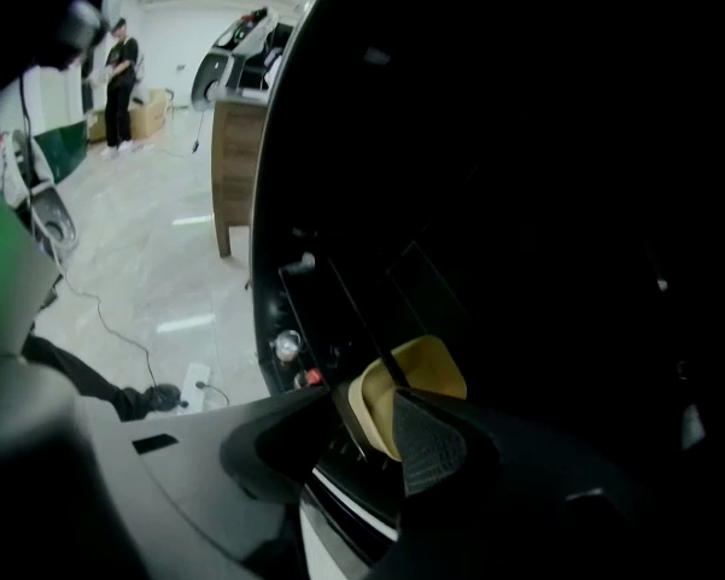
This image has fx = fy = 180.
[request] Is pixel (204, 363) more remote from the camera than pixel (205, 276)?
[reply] No.
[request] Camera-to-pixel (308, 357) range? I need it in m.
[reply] 0.429 meters.
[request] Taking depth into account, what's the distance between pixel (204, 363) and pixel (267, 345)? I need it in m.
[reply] 0.389 meters.
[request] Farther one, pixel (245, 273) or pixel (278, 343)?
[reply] Pixel (245, 273).
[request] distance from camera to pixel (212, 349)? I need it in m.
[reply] 0.626 meters.
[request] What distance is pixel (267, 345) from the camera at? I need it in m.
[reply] 0.512 meters.
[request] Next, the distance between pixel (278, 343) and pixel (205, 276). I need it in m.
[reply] 0.713 meters.
